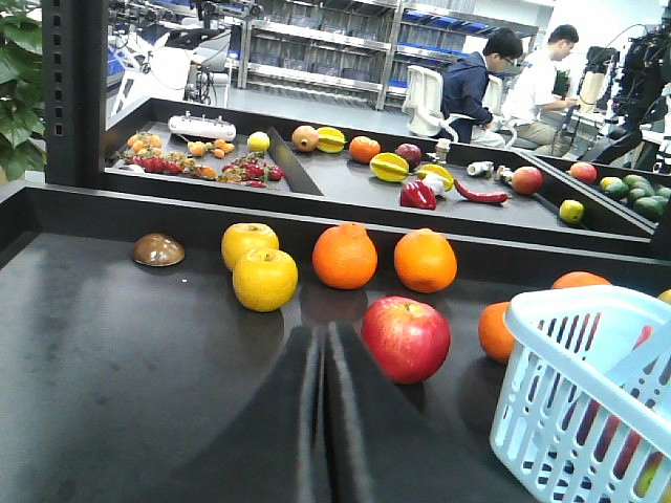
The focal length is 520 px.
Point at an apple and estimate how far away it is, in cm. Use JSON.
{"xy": [406, 337], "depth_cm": 54.1}
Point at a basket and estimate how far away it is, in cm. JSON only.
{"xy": [574, 450], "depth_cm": 41.9}
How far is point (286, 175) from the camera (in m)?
1.23
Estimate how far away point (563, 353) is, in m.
0.40
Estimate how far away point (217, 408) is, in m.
0.49
